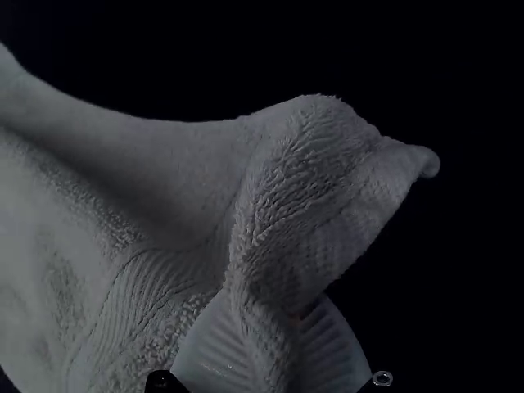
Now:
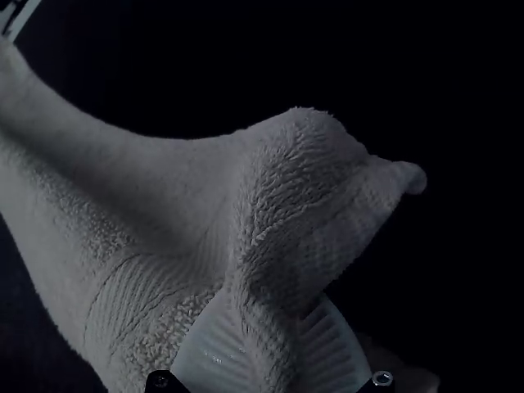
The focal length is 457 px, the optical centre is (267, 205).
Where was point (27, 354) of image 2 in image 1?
out of view
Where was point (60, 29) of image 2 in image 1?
out of view
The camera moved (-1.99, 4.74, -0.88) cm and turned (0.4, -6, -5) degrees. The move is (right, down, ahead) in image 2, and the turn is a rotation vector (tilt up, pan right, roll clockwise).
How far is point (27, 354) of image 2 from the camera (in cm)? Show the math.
In image 1: out of view, so can't triangulate
Depth by eye ≈ 27.8 cm
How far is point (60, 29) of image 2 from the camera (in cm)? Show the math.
In image 1: out of view, so can't triangulate
Depth by eye ≈ 45.8 cm
